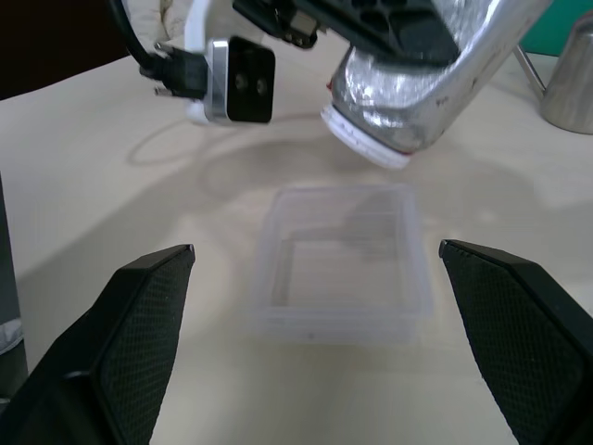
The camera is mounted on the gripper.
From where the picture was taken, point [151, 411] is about 0.072m away.
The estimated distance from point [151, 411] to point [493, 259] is 0.078m.
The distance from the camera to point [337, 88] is 0.144m.
